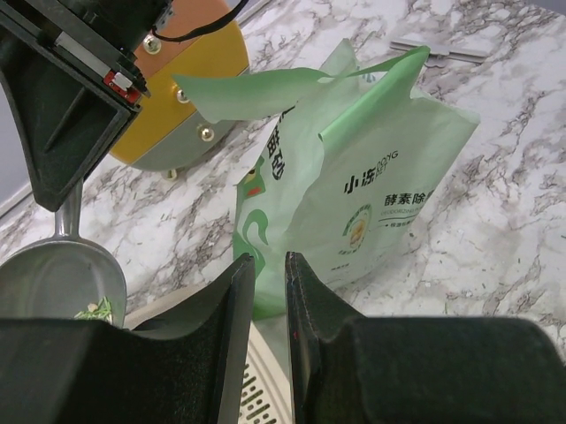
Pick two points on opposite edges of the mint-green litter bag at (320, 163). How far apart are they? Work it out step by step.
True size ≈ 23.1 cm
Endpoints: (238, 191), (471, 113)
Size in the image = √((471 - 238)² + (191 - 113)²) = 246 px
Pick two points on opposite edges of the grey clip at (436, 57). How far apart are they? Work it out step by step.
True size ≈ 3.7 cm
Endpoints: (435, 66), (439, 44)
Size in the image = √((439 - 435)² + (66 - 44)²) = 22 px
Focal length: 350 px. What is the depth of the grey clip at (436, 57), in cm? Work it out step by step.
Depth = focal length · true size / size in the image = 350 · 3.7 / 22 = 58.9 cm
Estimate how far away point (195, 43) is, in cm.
41.1
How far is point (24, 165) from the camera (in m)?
0.59
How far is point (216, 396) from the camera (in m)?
0.07
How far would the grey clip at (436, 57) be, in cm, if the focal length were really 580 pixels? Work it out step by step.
Depth = focal length · true size / size in the image = 580 · 3.7 / 22 = 97.5 cm
